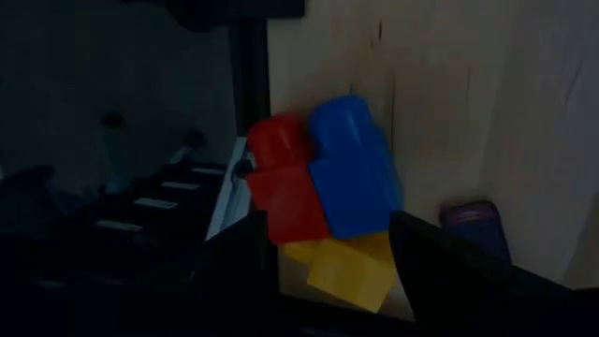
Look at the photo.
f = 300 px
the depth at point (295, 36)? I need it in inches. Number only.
5.5
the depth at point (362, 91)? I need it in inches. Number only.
5.6
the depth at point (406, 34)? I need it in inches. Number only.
5.0
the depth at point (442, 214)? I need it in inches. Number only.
5.9
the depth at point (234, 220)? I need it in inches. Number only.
5.9
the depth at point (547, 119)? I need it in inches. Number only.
4.9
